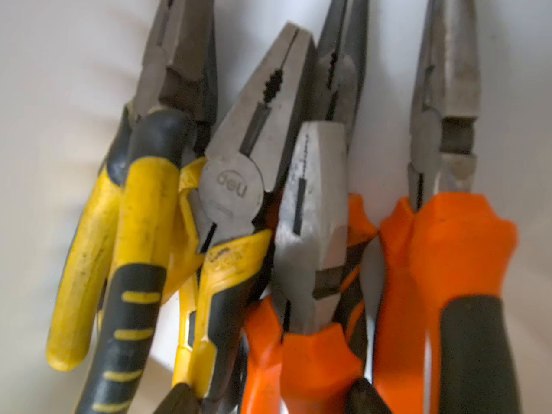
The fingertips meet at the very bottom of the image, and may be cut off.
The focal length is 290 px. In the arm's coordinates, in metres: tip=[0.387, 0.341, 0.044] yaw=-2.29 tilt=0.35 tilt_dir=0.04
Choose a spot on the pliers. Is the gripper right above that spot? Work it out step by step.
Pliers: at (312, 214)
Spot straight below the gripper: (266, 400)
Offset right in the image ≈ 0.012 m
Offset up in the image ≈ 0.059 m
Image right, in the arm's axes = (cos(yaw), sin(yaw)) = (cos(-2.29), sin(-2.29)) = (-0.659, -0.752)
Image up, in the arm's axes = (-sin(yaw), cos(yaw)) = (0.752, -0.659)
Move = offset right × image right + offset up × image up = 0.012 × (-0.659, -0.752) + 0.059 × (0.752, -0.659) = (0.036, -0.048) m
Goal = tip + move = (0.387, 0.341) + (0.036, -0.048) = (0.423, 0.293) m
Distance to move = √(0.036² + (-0.048)²) = 0.060 m
Lined up (within 0.02 m)? 0.060 ≥ 0.02, so no
